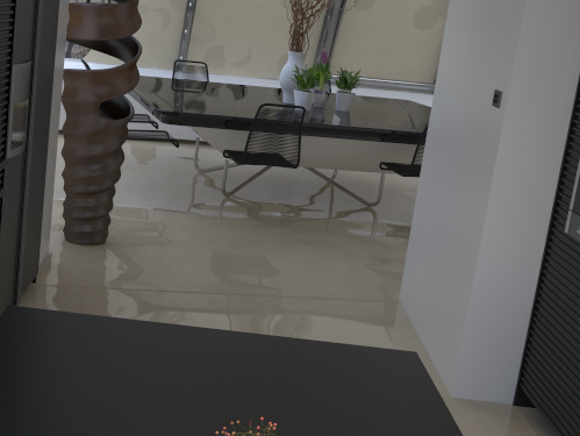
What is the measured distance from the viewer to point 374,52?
11.7 metres

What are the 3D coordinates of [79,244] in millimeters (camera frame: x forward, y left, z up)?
(6359, 1315, -167)

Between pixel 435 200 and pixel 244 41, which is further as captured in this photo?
pixel 244 41

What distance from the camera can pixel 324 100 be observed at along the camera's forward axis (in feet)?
29.2

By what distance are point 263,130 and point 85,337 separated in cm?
542

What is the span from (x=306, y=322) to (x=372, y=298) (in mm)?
750

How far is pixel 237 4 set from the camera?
11.0 meters

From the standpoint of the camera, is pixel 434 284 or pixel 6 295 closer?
pixel 6 295

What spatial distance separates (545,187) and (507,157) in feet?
0.70

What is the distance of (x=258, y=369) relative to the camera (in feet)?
7.50

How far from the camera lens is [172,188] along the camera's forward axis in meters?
8.47

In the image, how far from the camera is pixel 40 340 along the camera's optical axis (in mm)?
2260

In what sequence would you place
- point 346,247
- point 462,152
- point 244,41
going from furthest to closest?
point 244,41 → point 346,247 → point 462,152

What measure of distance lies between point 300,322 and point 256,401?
336cm

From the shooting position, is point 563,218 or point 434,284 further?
point 434,284

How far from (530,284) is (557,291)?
0.24m

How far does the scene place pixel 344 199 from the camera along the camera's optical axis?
9010mm

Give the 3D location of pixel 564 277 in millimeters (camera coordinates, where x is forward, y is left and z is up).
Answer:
(4339, -1105, -243)

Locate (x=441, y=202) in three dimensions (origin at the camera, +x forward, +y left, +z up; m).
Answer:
(5.40, -0.76, 0.08)

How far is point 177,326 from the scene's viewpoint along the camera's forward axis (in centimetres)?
249

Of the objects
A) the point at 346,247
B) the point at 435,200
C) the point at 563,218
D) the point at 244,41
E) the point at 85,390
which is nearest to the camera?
the point at 85,390

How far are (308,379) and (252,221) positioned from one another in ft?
17.8

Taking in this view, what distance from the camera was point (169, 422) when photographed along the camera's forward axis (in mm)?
1937
